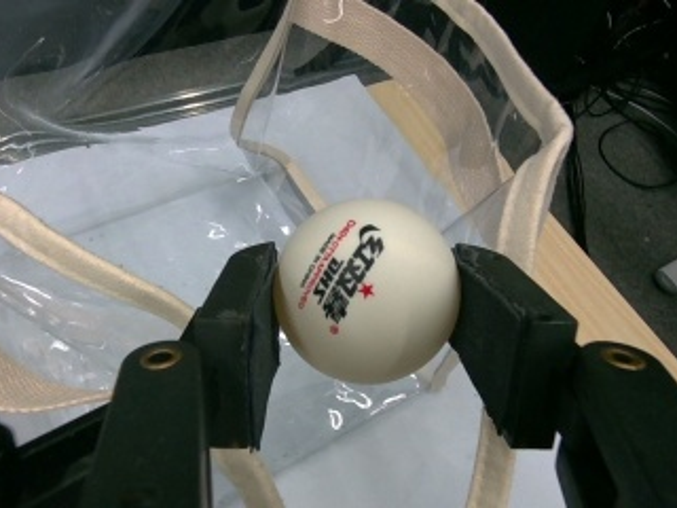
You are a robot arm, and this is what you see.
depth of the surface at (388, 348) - 8.3 centimetres.
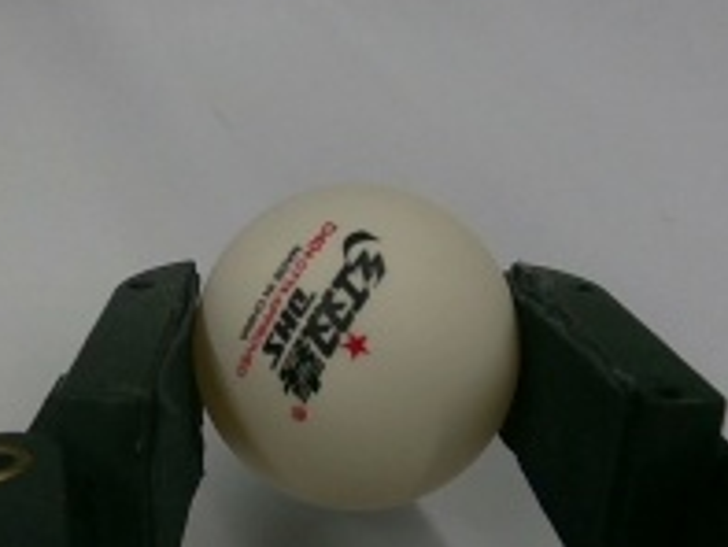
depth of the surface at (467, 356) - 7.4 centimetres.
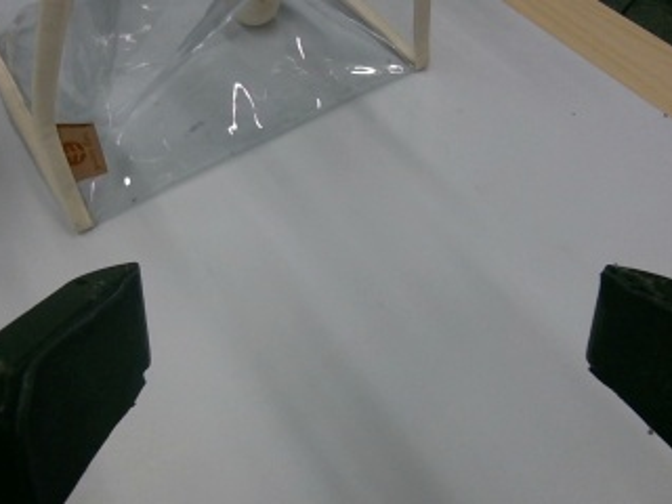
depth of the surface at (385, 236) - 25.0 centimetres.
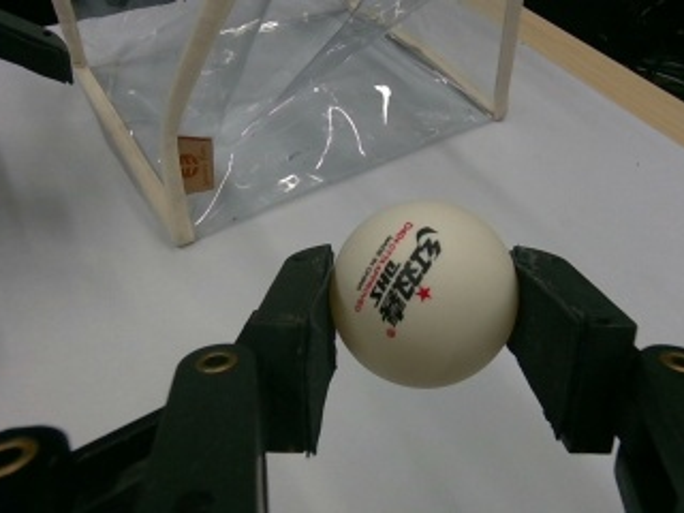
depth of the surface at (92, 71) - 36.6 centimetres.
